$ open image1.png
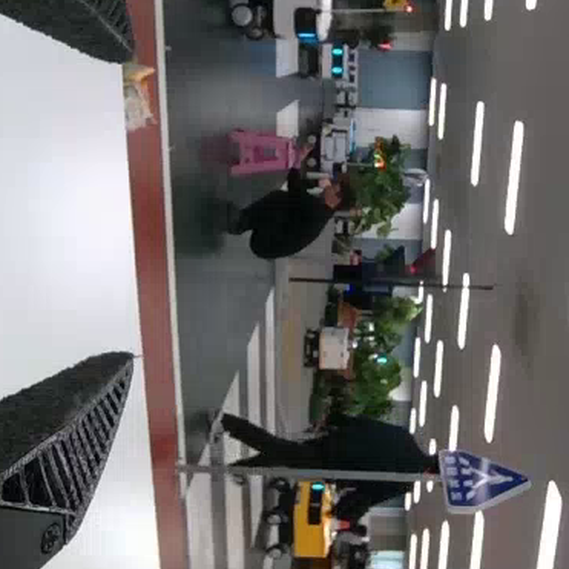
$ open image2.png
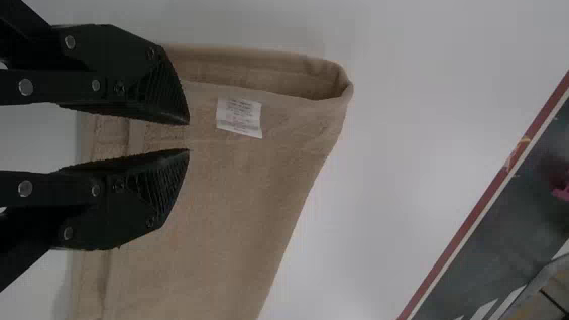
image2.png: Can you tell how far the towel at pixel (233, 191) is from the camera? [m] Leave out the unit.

0.31

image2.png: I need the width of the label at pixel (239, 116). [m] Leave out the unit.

0.03

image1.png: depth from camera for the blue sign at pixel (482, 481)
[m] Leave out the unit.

3.41

